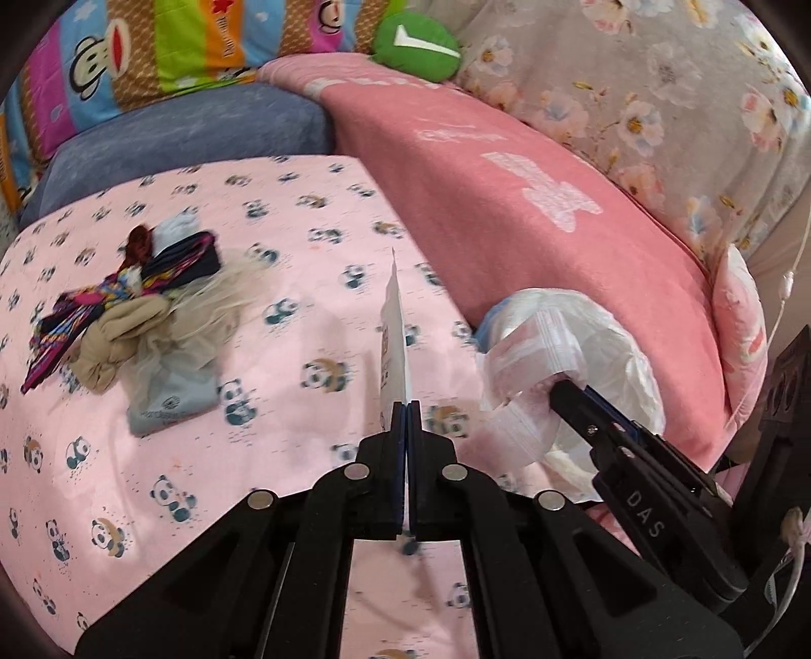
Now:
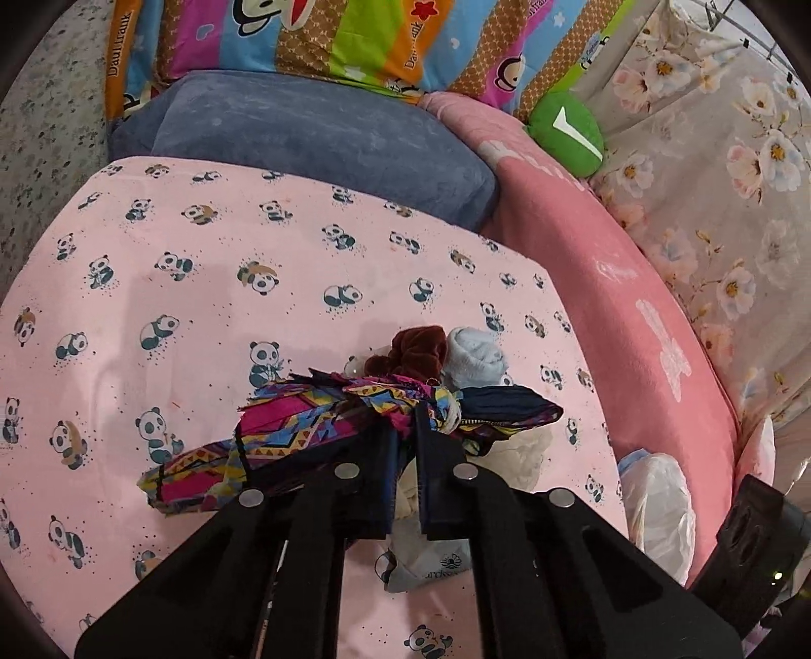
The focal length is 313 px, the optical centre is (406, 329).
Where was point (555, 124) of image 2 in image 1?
[397, 43]
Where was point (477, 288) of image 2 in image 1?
[247, 193]
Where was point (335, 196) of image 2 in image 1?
[142, 184]
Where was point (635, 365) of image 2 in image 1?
[490, 208]
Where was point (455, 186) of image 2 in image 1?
[281, 131]
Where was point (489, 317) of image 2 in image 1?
[252, 210]
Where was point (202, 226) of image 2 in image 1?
[61, 245]
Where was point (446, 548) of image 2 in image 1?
[161, 386]
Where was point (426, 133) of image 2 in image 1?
[252, 101]
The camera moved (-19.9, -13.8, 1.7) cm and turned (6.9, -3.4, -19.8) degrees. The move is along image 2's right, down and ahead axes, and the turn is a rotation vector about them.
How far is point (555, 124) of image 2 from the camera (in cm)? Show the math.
Match in image 1: (397, 43)
Lens distortion: too large to triangulate
Estimated depth ≈ 89.3 cm
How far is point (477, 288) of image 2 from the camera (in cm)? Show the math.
Match in image 1: (247, 193)
Lens distortion: too large to triangulate
Estimated depth ≈ 34.4 cm
